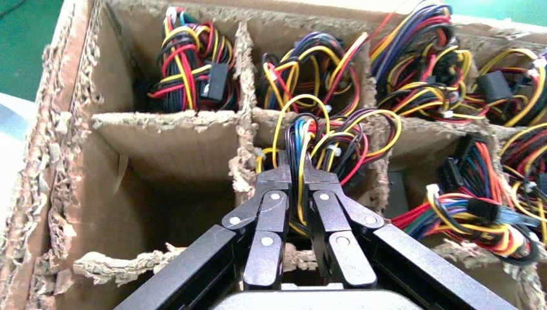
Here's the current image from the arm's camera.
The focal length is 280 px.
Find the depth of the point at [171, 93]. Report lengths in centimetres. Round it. 19 cm
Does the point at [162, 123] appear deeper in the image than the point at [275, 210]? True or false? True
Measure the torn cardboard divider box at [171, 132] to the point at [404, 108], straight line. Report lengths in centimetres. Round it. 17 cm
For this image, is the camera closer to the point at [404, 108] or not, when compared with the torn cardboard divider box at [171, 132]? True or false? False
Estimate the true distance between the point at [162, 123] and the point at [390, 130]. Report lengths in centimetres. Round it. 15 cm
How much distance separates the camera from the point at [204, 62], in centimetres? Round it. 19 cm
